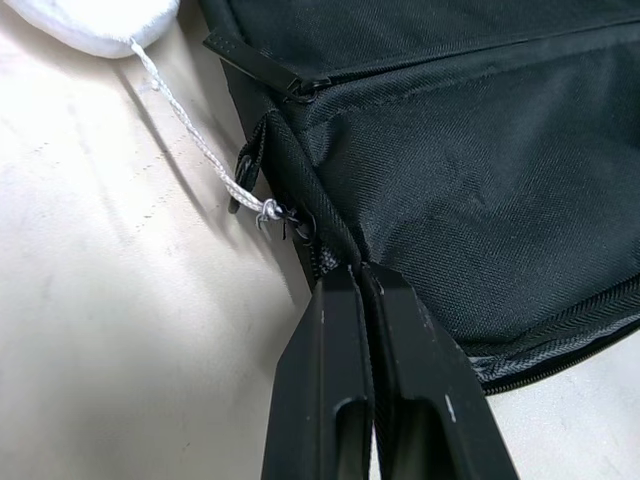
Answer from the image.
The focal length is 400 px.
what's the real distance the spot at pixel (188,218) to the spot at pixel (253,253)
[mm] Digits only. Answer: 22
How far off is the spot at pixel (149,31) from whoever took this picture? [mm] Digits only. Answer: 128
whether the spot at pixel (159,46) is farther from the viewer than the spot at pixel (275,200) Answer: Yes
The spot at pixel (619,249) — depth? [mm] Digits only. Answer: 125
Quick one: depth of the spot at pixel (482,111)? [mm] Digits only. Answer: 128
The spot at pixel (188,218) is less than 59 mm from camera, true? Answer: No
